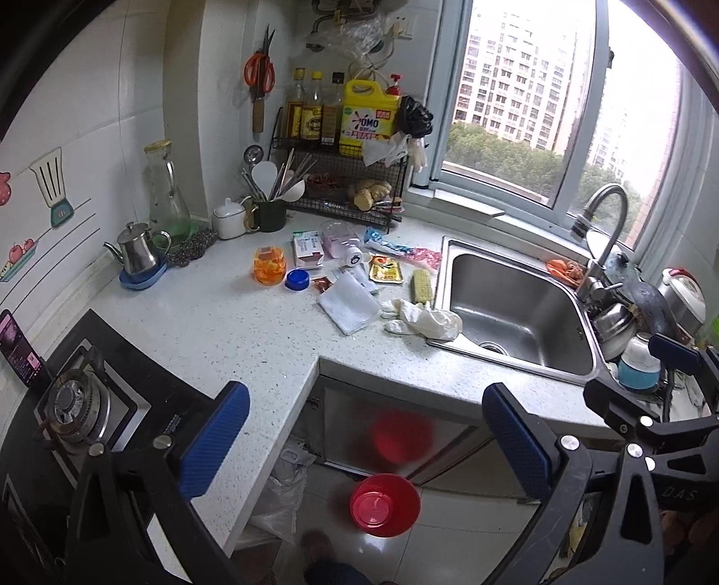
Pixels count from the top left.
> How far is point column 132, row 296 from me, looking through this camera?
around 40.7 cm
> Tell me the distance from the viewpoint to point column 526, row 304.
around 70.4 cm
> which is nearer, point column 360, row 357 or point column 295, row 78
point column 360, row 357
